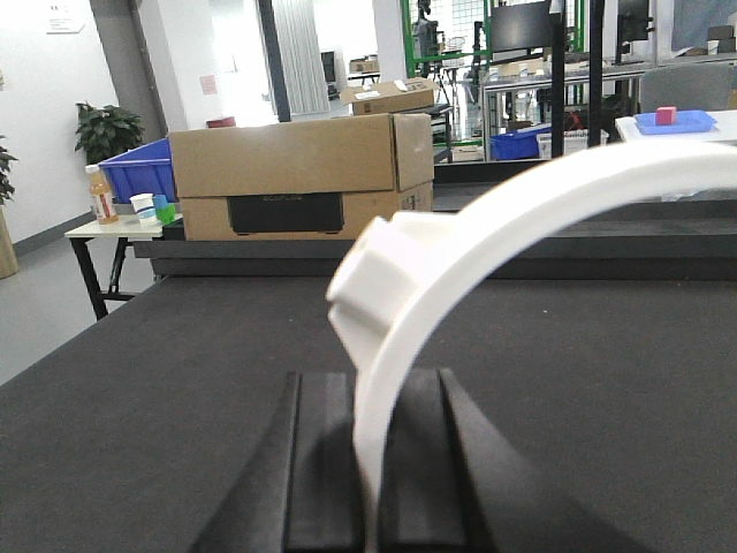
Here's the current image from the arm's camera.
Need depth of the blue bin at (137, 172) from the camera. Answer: 1.817m
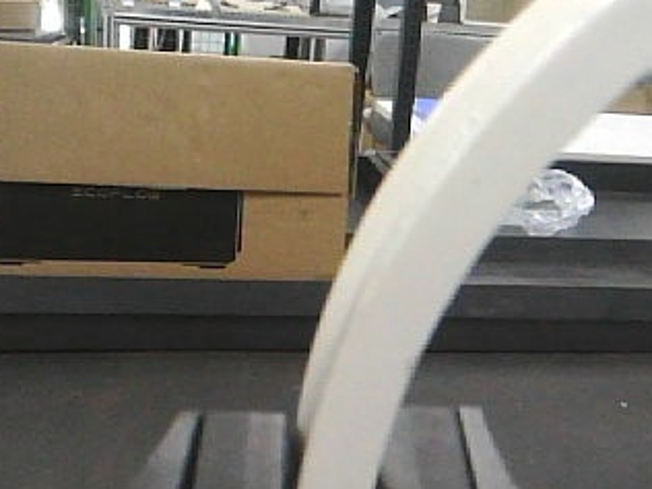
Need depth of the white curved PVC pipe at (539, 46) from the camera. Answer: 0.080m
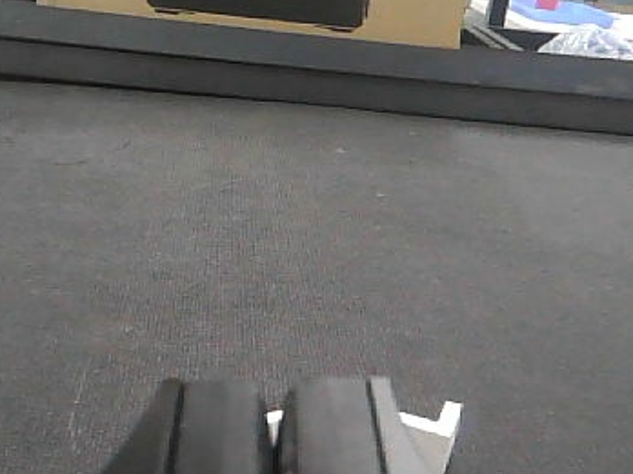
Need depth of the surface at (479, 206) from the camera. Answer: 0.727m
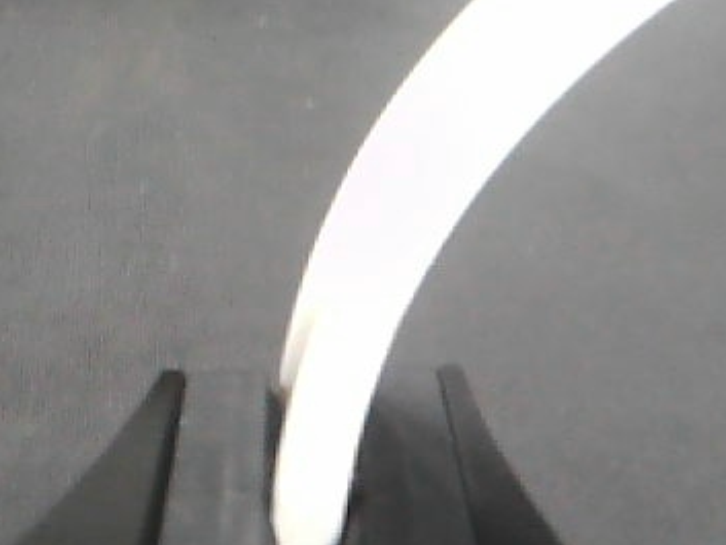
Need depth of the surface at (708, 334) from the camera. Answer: 0.575m
